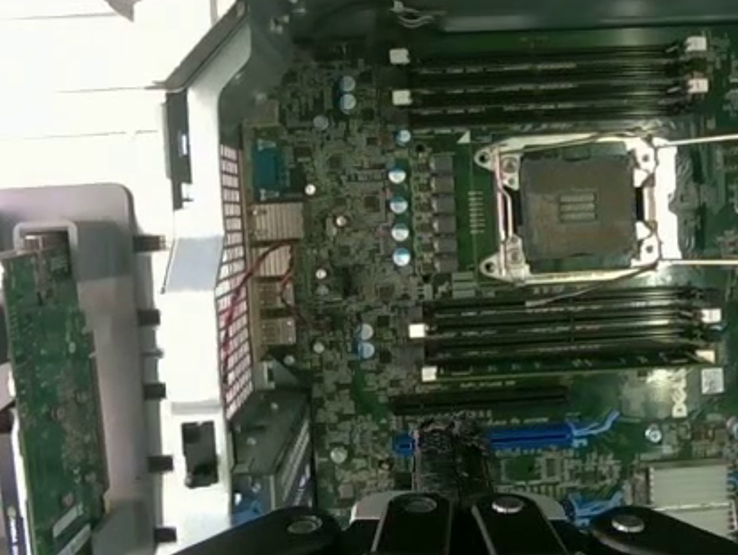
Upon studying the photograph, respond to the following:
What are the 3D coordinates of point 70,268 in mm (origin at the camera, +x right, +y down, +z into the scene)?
(-142, -5, 346)

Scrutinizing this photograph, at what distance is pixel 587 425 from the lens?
13.88 inches

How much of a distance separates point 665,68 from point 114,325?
31.6cm

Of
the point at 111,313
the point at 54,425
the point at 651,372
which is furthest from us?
the point at 111,313

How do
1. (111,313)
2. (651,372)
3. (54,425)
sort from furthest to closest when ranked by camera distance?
(111,313)
(651,372)
(54,425)

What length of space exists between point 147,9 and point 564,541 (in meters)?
0.185

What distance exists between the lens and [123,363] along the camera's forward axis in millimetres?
386

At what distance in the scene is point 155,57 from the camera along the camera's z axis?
0.692 ft

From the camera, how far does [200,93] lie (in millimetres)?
222

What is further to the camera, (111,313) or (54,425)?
(111,313)

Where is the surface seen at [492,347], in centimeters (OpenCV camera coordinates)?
(6.4, 3.5, 35.8)

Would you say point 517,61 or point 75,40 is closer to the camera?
point 517,61

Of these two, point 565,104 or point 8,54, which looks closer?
point 565,104

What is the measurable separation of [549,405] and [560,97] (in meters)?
0.158

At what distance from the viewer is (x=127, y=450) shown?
0.390m

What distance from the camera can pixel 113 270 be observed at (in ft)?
1.243

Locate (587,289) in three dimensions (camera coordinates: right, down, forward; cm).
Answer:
(11.2, 0.6, 35.3)

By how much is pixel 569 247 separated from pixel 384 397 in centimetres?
12.2

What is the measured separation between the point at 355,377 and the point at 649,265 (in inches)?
6.33

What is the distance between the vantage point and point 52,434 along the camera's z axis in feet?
1.081

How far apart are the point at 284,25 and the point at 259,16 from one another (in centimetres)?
4.4

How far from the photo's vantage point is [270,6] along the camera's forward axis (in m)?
0.246

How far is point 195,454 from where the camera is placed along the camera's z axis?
0.218m
